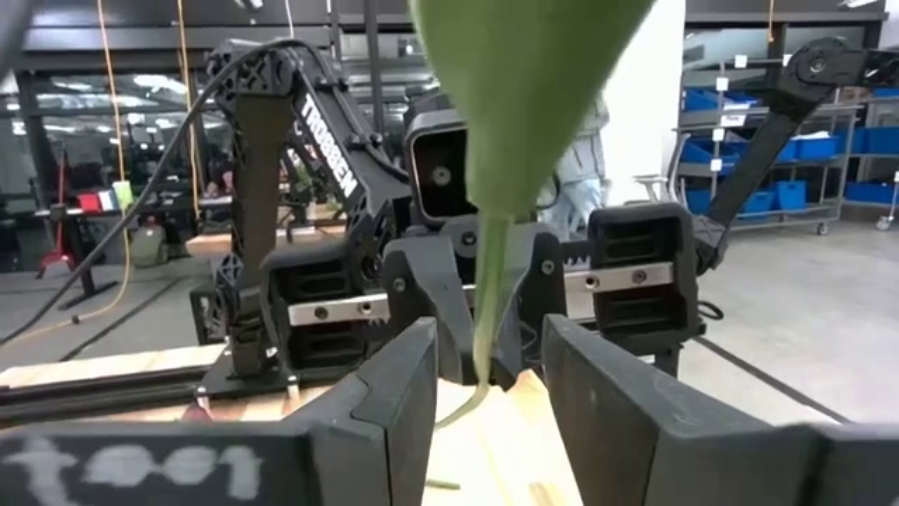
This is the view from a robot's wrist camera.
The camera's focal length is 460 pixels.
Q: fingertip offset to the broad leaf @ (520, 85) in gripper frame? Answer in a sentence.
The hand-frame displacement from the fingertips to the broad leaf @ (520, 85) is 0 mm to the right, 56 mm up and 22 mm back.
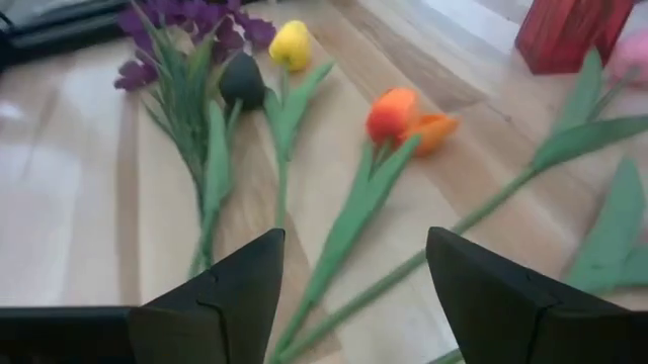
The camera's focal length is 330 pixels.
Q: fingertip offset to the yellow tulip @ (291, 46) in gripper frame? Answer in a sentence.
The hand-frame displacement from the fingertips to the yellow tulip @ (291, 46) is 39 mm to the left, 67 mm up and 198 mm forward.
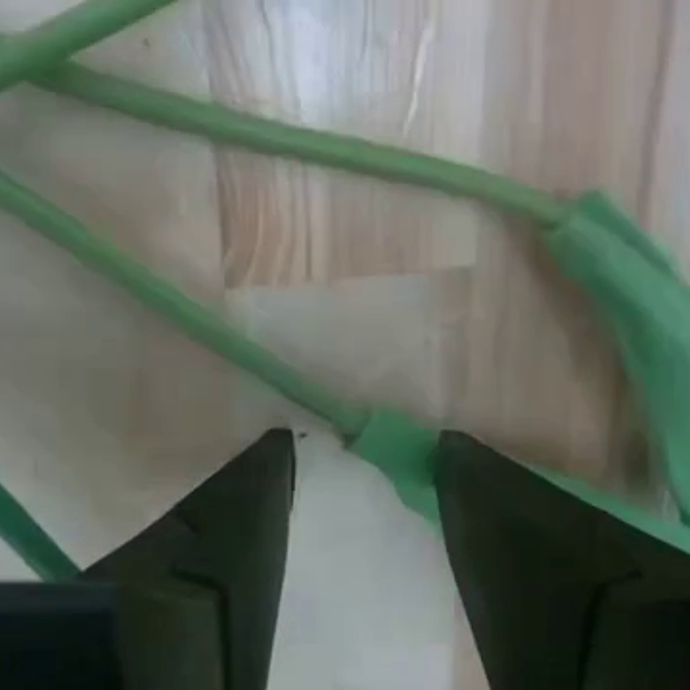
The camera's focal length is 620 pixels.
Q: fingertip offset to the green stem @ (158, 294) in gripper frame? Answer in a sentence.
The hand-frame displacement from the fingertips to the green stem @ (158, 294) is 31 mm to the left, 32 mm up and 11 mm back.
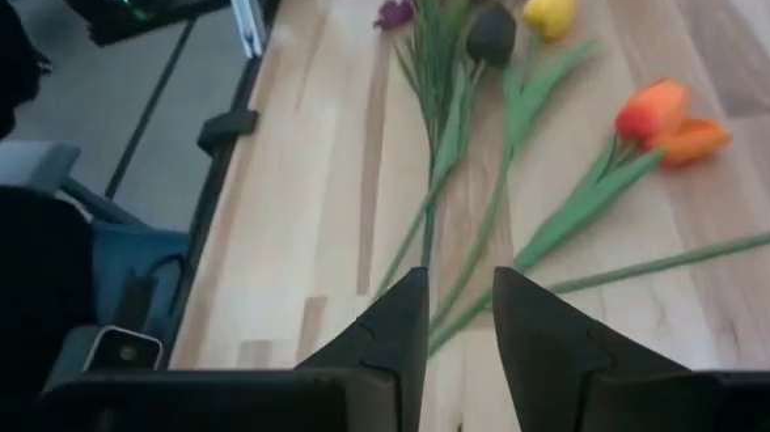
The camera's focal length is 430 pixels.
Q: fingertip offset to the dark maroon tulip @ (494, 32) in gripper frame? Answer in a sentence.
The hand-frame displacement from the fingertips to the dark maroon tulip @ (494, 32) is 41 mm to the right, 69 mm up and 228 mm forward.
